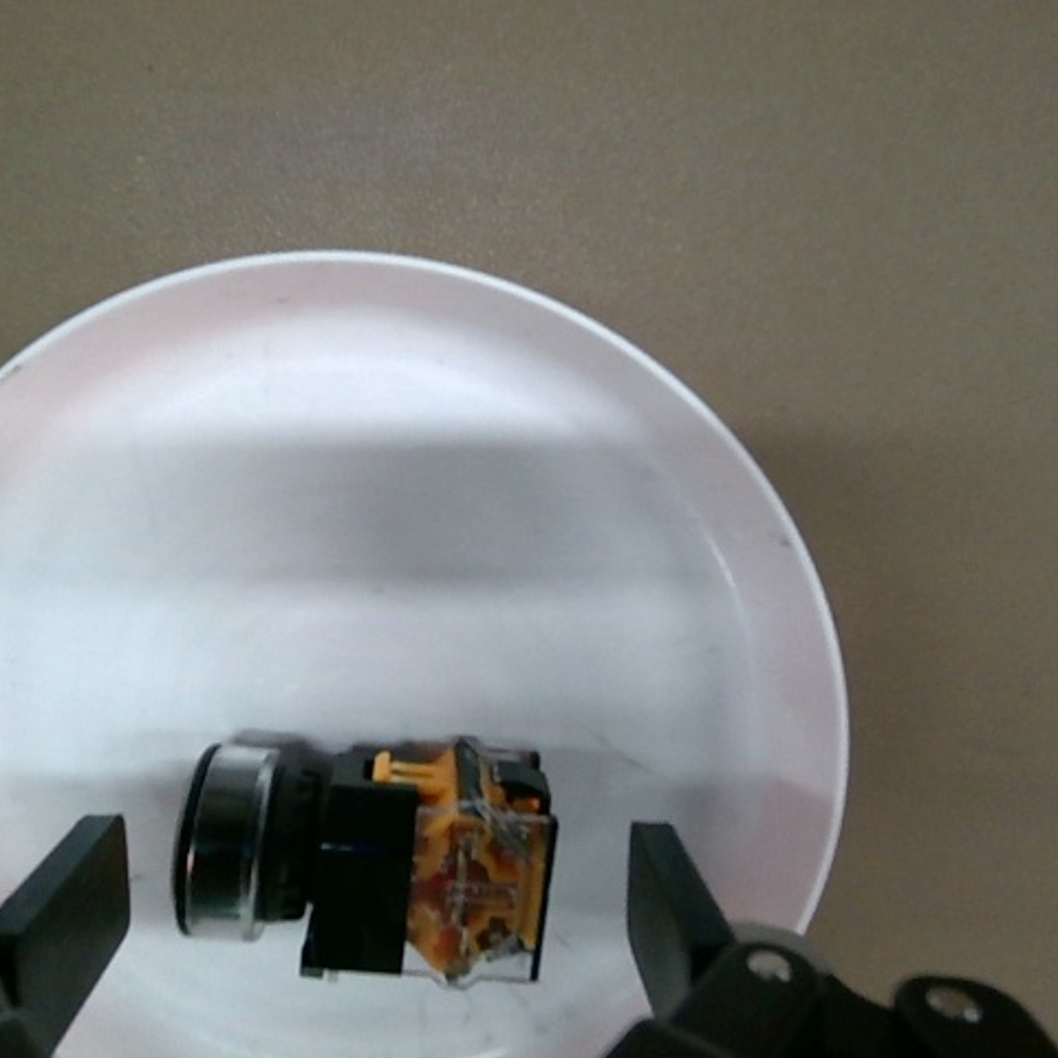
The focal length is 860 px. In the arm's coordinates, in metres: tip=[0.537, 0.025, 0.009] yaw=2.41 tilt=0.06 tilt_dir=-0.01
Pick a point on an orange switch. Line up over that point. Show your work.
Orange switch: at (371, 862)
Spot straight below the gripper: (385, 843)
Gap right in the image ~ -0.001 m
Gap up in the image ~ 0.004 m
Image right, in the arm's axes = (cos(yaw), sin(yaw)) = (cos(2.41), sin(2.41)) = (-0.744, 0.668)
Image up, in the arm's axes = (-sin(yaw), cos(yaw)) = (-0.668, -0.744)
Move = gap right * image right + gap up * image up = -0.001 * (-0.744, 0.668) + 0.004 * (-0.668, -0.744) = (-0.002, -0.004) m
Goal = tip + move = (0.537, 0.025) + (-0.002, -0.004) = (0.535, 0.021) m
Distance to move = sqrt((-0.002)**2 + (-0.004)**2) = 0.004 m
Lined up before moving (within 0.02 m)? 0.004 < 0.02, so yes
